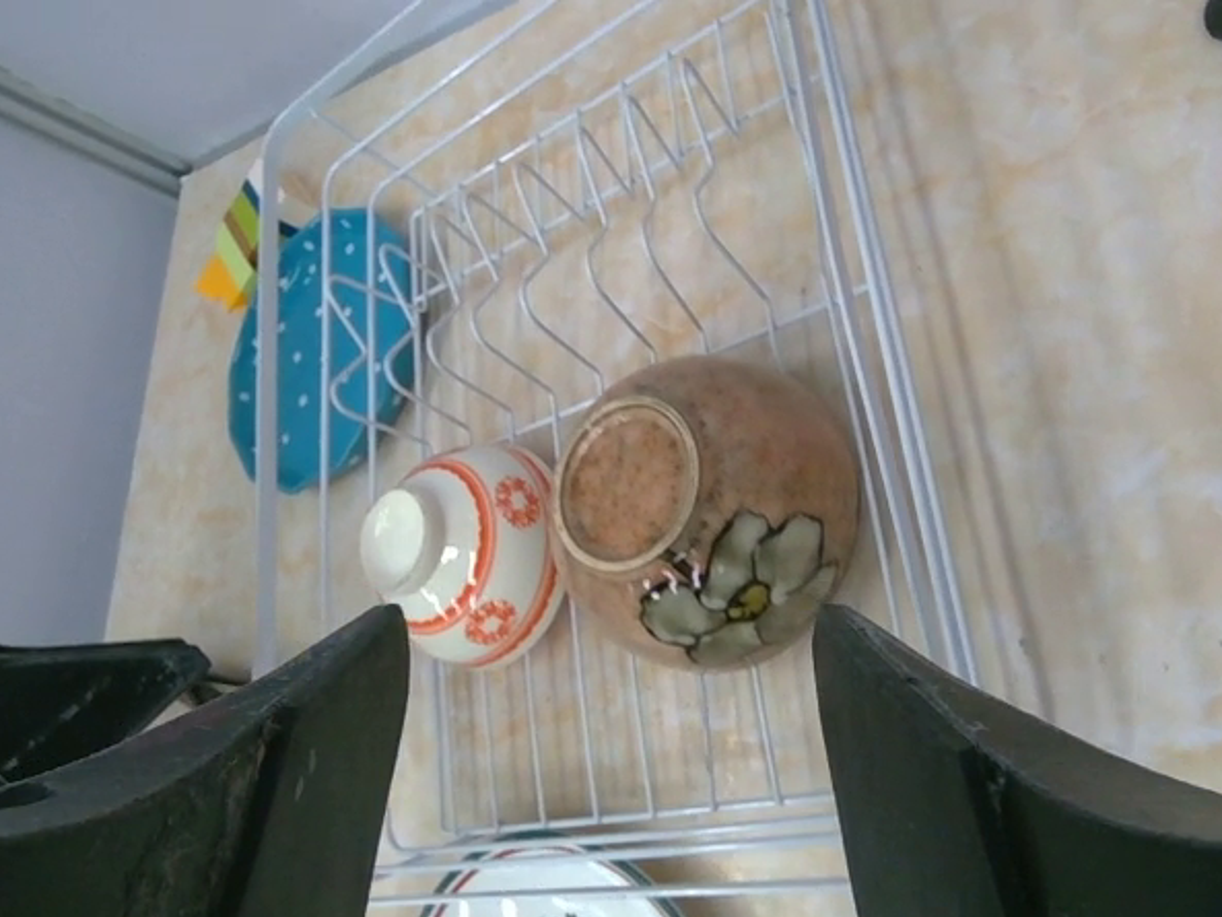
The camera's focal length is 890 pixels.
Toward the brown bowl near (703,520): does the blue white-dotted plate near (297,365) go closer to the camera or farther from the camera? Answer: closer
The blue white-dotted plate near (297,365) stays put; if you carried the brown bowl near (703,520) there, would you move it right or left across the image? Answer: left
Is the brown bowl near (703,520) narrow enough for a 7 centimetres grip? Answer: no
